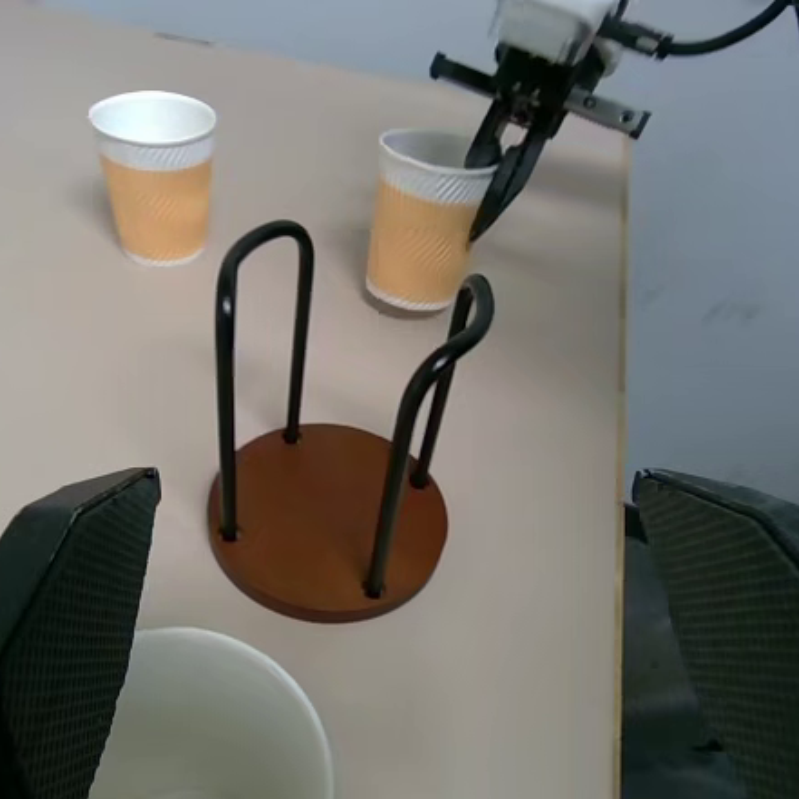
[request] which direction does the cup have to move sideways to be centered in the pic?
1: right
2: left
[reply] 1
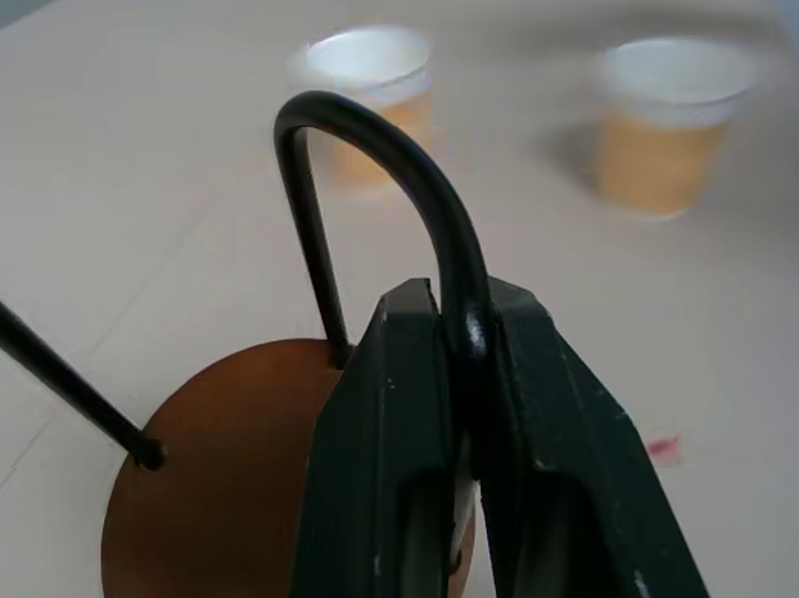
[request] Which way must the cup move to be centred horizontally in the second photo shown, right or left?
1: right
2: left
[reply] 2
